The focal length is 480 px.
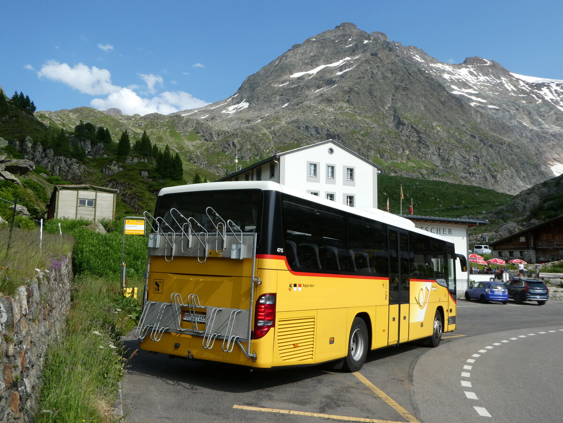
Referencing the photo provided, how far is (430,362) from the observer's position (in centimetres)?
1014

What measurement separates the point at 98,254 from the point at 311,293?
48.4 feet

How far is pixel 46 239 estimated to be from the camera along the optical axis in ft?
37.9

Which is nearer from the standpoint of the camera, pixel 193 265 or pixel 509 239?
pixel 193 265

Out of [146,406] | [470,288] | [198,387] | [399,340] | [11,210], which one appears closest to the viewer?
[146,406]

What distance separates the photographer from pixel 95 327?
858cm

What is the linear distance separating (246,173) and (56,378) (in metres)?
62.8

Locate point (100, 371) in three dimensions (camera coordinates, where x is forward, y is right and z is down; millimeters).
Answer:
(6227, -2366, 2084)

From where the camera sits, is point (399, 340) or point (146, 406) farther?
point (399, 340)

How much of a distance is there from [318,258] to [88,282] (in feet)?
31.4

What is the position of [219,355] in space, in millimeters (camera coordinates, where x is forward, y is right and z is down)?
(6867, -895, 2069)

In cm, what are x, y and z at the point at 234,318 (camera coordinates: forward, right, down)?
(680, -66, 153)

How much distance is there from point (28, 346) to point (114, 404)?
1.31 m

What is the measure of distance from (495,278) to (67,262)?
3921 centimetres

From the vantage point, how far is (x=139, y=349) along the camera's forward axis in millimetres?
10125

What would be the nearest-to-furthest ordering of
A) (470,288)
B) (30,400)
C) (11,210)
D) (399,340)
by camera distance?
(30,400) < (399,340) < (11,210) < (470,288)

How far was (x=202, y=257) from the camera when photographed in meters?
7.31

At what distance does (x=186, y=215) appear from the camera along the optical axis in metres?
7.76

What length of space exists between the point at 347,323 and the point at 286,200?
2.61 m

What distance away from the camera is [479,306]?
28.5 metres

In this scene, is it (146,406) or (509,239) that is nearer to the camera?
(146,406)

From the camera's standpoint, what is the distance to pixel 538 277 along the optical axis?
40656 millimetres

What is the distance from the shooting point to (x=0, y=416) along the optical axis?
3.80 meters
